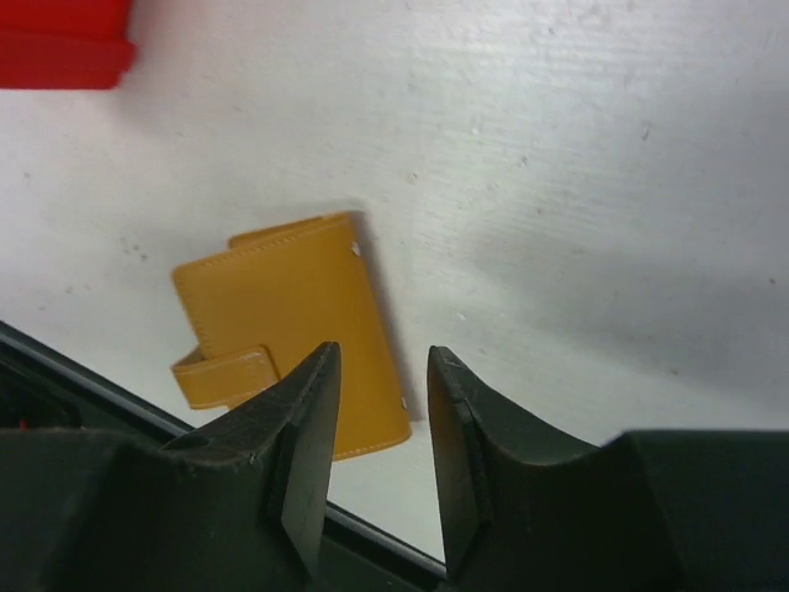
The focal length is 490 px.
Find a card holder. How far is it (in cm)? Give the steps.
Location: (289, 290)
Opposite edges: (178, 380), (382, 321)
Size in the image = √((382 - 178)² + (380 - 321)²) = 212 px
Physical size ≈ 9.5 cm
Distance from the camera = focal length · physical size / size in the image = 490 · 9.5 / 212 = 22.0 cm
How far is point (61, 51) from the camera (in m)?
0.207
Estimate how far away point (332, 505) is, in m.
0.282
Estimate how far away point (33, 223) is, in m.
0.336
